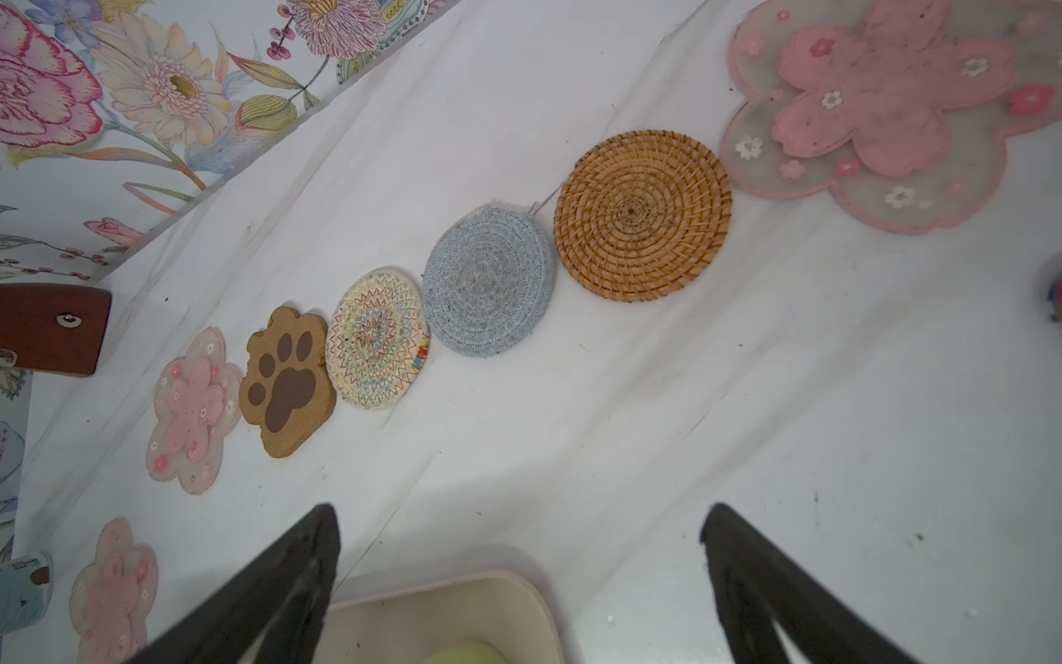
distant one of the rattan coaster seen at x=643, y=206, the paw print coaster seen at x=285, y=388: The paw print coaster
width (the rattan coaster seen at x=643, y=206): 106 millimetres
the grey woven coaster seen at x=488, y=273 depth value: 270 millimetres
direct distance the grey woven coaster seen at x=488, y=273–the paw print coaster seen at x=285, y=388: 217 millimetres
